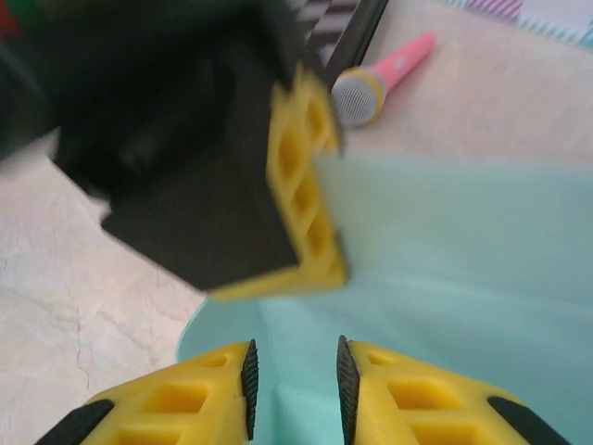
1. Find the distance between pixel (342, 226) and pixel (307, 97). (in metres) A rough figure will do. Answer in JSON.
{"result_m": 0.04}
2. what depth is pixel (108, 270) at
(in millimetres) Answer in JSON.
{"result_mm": 315}
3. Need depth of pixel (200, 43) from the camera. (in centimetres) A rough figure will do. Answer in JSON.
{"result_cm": 7}
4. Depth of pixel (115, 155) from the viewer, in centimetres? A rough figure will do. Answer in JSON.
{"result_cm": 9}
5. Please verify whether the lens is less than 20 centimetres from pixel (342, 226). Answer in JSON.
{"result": true}
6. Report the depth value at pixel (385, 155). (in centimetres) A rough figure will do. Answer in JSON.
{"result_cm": 34}
